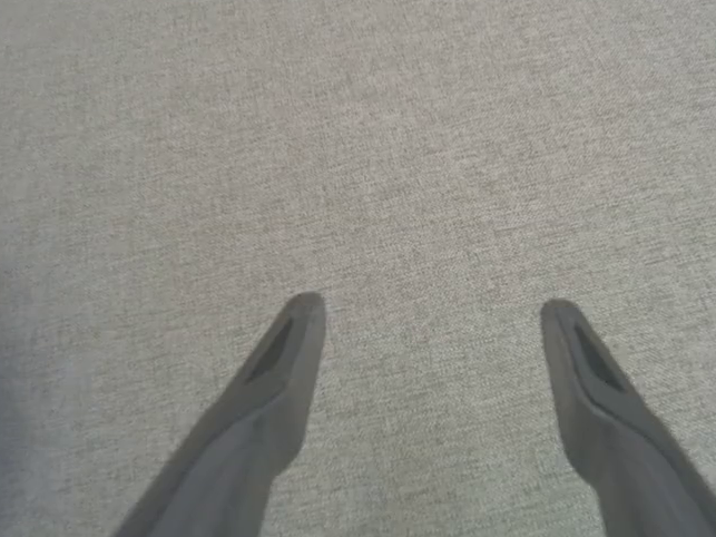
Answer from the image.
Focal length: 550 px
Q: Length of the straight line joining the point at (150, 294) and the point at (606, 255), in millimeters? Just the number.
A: 140
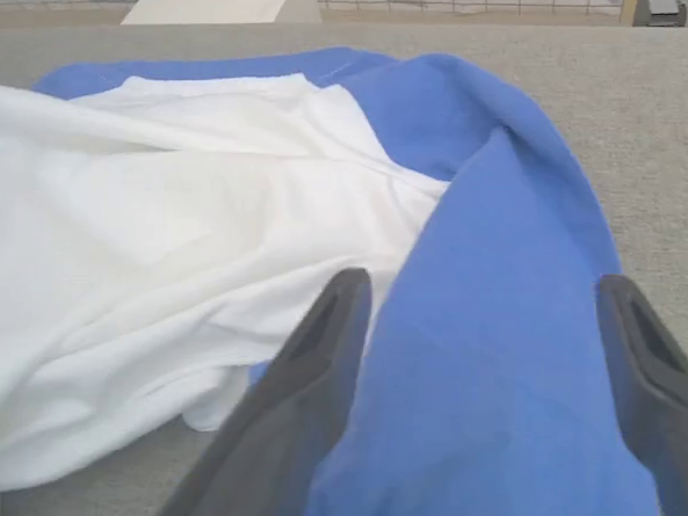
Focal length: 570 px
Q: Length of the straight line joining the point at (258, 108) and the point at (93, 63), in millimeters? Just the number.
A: 143
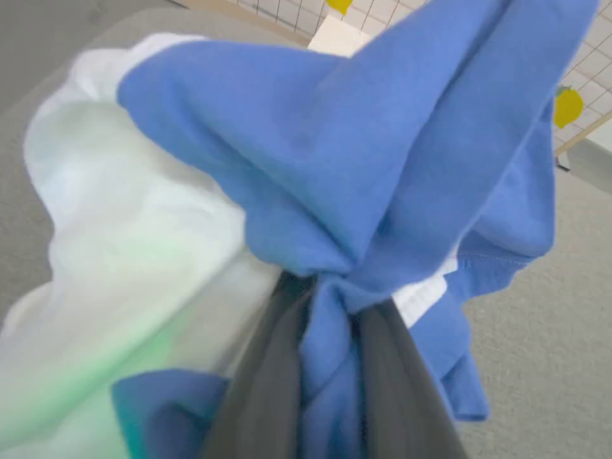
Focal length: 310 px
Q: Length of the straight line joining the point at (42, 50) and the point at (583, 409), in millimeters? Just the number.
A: 1052
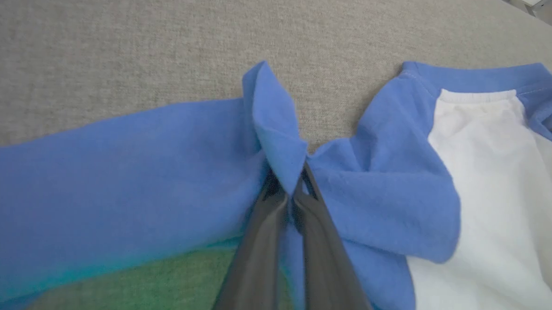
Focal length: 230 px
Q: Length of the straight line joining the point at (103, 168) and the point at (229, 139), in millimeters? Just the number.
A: 52
